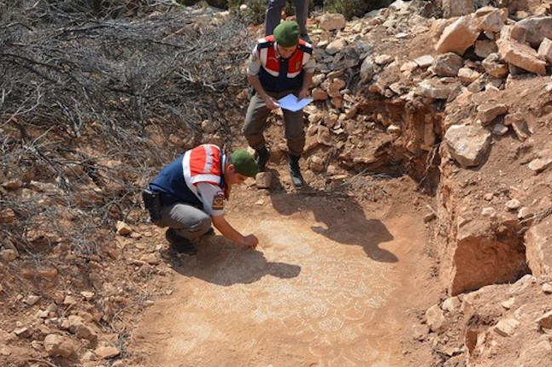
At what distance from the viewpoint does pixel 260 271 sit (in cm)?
464

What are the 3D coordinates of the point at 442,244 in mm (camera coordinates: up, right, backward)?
(-440, 1205, -4705)

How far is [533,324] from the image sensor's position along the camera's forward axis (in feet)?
9.51

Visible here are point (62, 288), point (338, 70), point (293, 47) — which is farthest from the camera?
point (338, 70)

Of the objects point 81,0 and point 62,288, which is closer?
point 62,288

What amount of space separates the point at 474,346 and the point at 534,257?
740 mm

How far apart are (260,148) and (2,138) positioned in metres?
2.07

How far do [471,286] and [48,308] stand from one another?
266 centimetres

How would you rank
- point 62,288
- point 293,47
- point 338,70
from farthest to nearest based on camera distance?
point 338,70 → point 293,47 → point 62,288

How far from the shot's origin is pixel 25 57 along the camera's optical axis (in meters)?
5.20

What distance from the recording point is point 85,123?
219 inches

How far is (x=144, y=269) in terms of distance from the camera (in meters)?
4.62

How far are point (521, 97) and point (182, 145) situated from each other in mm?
2929

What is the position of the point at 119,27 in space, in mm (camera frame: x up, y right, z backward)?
(1427, -1439, -5993)

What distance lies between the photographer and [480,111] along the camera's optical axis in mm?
4661

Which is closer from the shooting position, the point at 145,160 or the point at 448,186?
the point at 448,186

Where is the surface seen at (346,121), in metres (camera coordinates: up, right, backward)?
(0.55, 0.63, -5.81)

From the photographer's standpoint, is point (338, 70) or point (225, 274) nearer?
point (225, 274)

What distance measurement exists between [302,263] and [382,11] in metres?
3.11

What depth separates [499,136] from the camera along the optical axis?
456 cm

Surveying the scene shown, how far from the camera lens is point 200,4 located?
820cm

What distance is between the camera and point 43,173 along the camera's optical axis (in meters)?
5.07

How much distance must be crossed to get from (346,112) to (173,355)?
2794 millimetres
